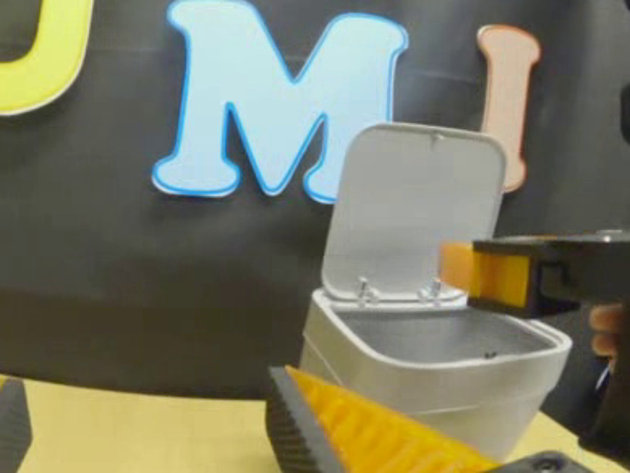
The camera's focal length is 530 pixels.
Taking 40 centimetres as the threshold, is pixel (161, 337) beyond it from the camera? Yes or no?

yes

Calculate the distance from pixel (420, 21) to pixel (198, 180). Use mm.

489 millimetres

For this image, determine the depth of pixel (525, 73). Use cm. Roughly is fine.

89 centimetres

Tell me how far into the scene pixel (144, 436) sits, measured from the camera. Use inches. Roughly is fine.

27 inches

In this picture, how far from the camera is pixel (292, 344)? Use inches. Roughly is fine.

34 inches

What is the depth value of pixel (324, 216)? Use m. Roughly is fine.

0.82 metres

